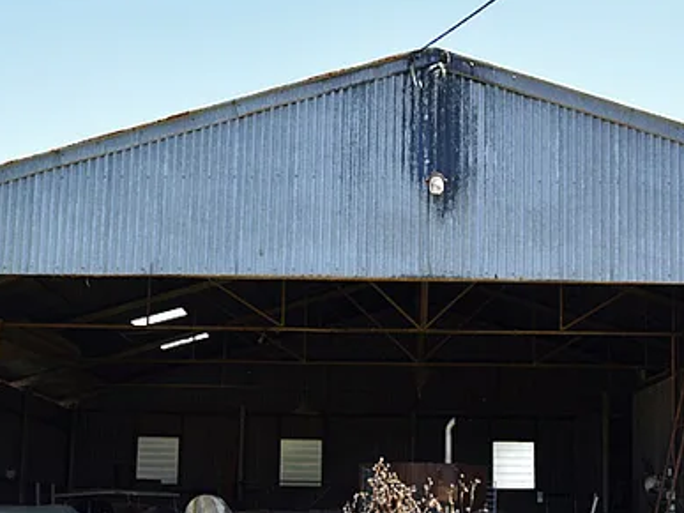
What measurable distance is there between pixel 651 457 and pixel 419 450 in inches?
214

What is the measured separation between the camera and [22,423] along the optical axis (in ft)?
66.3

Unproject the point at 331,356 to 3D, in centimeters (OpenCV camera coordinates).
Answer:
(-18, 174, 2184)

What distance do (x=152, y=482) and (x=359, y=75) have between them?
43.8 feet

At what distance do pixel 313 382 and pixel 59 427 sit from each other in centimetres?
452

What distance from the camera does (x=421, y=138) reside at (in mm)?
11203

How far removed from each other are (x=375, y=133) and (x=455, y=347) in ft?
34.4

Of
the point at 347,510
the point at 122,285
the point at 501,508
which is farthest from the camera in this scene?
the point at 501,508

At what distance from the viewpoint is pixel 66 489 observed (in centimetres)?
2241

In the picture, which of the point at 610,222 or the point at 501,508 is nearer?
the point at 610,222

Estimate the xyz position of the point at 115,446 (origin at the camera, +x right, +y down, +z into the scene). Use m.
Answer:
(-4.11, 3.46, 22.86)

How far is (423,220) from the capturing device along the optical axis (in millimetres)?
11022

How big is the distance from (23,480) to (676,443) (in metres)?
10.6

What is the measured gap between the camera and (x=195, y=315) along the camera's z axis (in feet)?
63.1

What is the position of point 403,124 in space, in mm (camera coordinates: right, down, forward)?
(553, -1166, 11234)

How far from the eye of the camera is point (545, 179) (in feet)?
36.4

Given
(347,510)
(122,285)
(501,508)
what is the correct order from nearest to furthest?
(347,510), (122,285), (501,508)

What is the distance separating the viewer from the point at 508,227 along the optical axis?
11.0 meters

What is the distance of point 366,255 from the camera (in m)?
11.0

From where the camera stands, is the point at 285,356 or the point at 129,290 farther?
the point at 285,356

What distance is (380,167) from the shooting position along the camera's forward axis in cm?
1116

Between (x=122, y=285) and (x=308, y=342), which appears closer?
(x=122, y=285)

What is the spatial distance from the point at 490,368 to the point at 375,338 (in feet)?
6.84
